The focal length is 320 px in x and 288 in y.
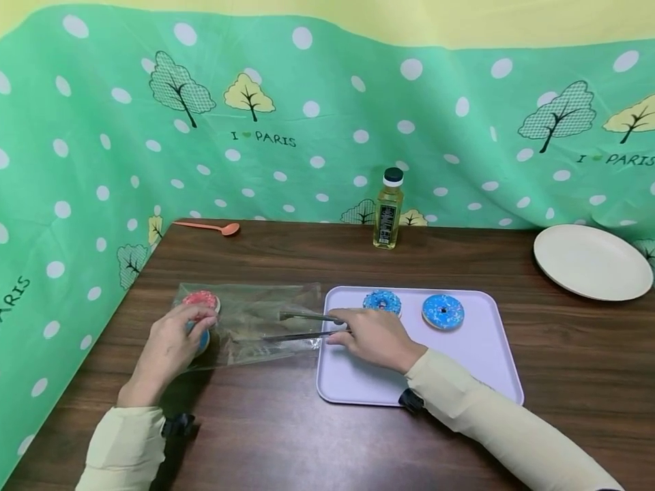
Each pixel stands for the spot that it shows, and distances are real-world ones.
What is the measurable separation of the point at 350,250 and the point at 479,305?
0.274 meters

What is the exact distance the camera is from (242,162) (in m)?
0.609

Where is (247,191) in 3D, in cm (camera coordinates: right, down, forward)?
(-16.6, -12.6, 67.6)

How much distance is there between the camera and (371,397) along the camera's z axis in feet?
1.529

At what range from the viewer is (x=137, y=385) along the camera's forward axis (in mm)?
394

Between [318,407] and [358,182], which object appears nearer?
[318,407]

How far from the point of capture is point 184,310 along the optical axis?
46.8cm

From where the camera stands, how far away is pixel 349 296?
1.874 feet

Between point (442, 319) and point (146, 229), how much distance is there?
24.20 inches

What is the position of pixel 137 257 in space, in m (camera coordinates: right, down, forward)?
(-0.387, 0.026, 0.664)

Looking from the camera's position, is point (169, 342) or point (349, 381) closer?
point (169, 342)

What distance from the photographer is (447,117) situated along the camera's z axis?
43.6 centimetres

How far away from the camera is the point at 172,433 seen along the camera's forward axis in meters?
0.404

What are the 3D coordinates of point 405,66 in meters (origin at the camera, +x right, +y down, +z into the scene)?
(0.094, -0.237, 0.378)

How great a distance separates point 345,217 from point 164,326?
422 millimetres

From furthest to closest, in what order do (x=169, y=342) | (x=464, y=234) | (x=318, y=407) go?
(x=464, y=234), (x=318, y=407), (x=169, y=342)

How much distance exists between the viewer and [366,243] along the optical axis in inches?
27.29

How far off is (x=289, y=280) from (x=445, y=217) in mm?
364

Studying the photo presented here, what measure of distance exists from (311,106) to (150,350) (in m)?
0.449

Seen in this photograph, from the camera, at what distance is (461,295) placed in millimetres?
562

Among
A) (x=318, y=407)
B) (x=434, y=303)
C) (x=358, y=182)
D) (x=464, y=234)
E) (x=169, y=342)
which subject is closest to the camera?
(x=169, y=342)

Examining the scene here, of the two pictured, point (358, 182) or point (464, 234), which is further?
point (464, 234)

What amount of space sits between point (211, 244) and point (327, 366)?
399 mm
